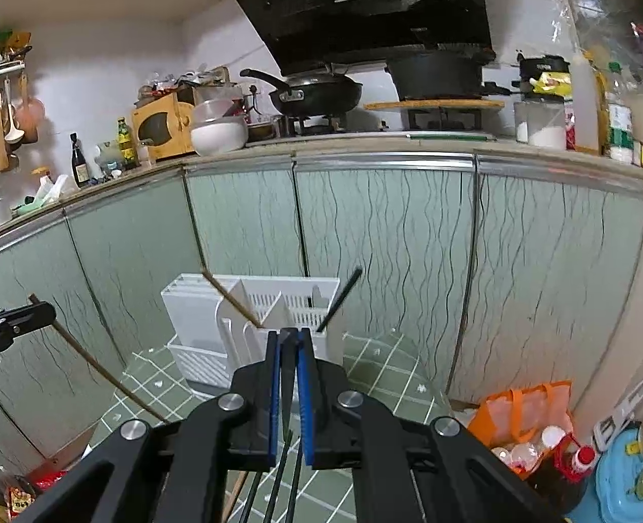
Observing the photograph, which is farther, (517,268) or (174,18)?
(174,18)

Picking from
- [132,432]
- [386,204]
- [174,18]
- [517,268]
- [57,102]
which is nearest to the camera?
[132,432]

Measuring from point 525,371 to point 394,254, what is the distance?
47.3cm

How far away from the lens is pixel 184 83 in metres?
1.03

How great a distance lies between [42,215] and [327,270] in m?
0.80

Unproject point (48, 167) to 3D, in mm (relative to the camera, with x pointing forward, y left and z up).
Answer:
(891, 1127, 410)

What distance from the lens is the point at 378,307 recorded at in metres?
0.82

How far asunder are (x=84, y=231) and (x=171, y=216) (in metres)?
0.32

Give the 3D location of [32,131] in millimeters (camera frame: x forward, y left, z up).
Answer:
(708, 1054, 502)

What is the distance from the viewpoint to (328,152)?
70.9cm

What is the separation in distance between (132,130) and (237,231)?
2.927ft

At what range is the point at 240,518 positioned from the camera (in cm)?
25.5

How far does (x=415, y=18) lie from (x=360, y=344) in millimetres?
1038

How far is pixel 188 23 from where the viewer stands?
1299 millimetres

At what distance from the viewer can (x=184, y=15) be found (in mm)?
1237

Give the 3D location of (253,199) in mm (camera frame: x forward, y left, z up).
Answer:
(871, 194, 178)

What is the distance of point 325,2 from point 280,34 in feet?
0.84

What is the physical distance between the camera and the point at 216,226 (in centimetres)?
99.3

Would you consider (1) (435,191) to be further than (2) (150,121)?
No

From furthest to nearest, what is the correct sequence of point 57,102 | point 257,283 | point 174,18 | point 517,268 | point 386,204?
1. point 174,18
2. point 57,102
3. point 386,204
4. point 517,268
5. point 257,283

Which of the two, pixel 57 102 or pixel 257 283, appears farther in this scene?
pixel 57 102

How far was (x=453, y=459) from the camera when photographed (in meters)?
0.06

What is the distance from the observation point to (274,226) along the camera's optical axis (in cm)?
87.3
